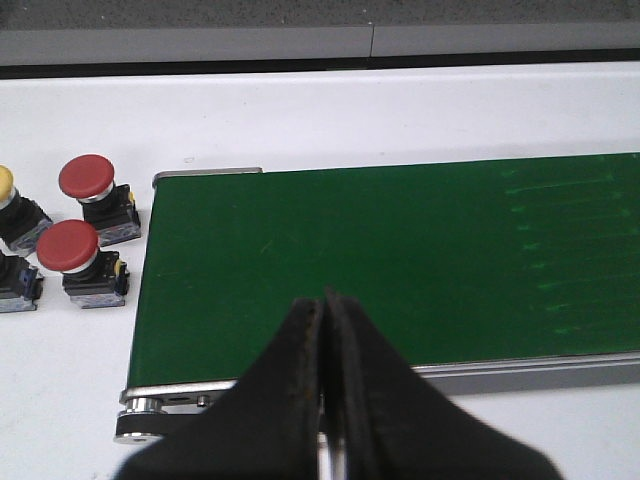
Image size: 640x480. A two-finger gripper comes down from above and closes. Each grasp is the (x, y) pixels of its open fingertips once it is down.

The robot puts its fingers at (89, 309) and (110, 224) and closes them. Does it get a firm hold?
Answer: Yes

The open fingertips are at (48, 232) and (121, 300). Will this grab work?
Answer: Yes

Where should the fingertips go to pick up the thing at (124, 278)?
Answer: [[43, 293], [121, 239]]

